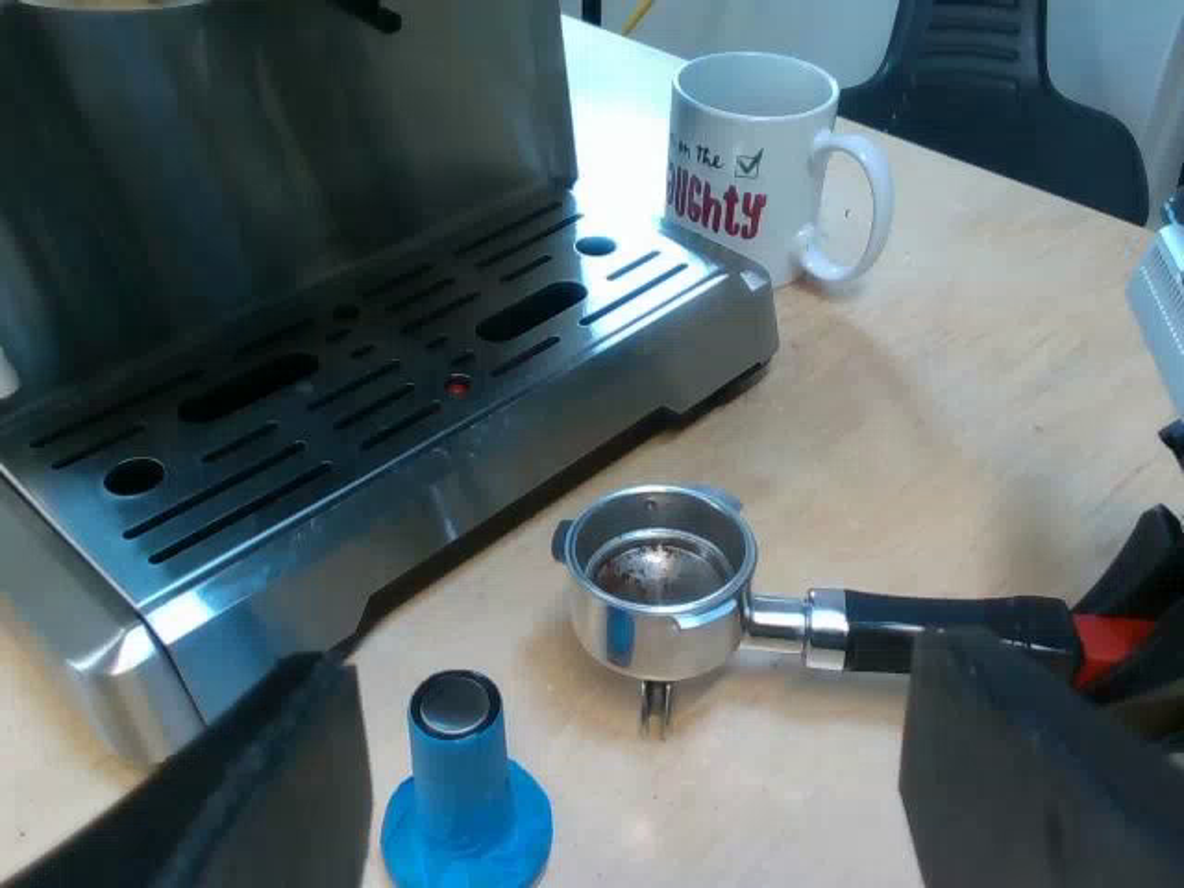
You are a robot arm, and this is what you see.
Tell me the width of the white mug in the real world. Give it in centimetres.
10.9 cm
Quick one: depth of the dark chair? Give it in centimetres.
113.4 cm
